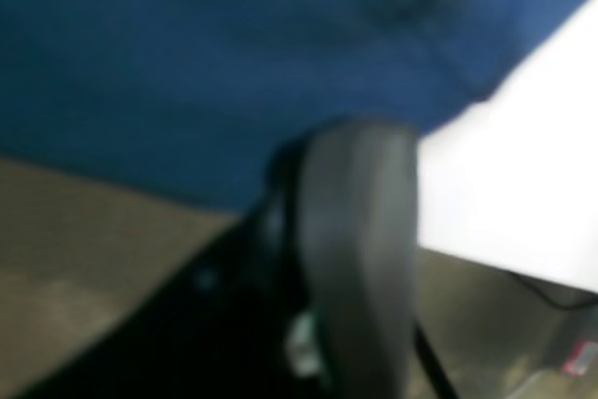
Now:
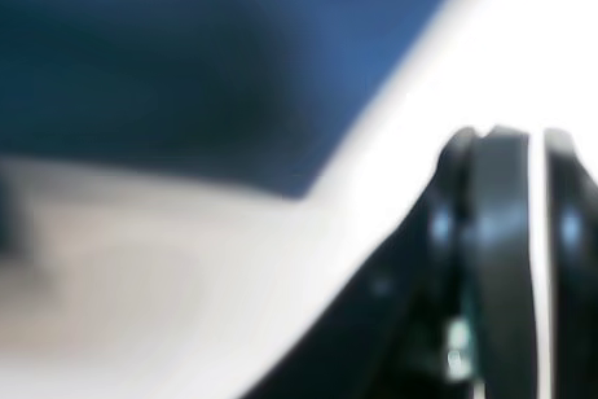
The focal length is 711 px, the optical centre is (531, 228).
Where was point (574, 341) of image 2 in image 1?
on the gripper
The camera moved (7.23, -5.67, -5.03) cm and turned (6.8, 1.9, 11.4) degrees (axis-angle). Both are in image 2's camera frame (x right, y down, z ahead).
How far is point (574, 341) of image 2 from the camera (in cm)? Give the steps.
Same point in image 1: it moves with the camera, so can't triangulate
Estimated depth ≈ 8.3 cm
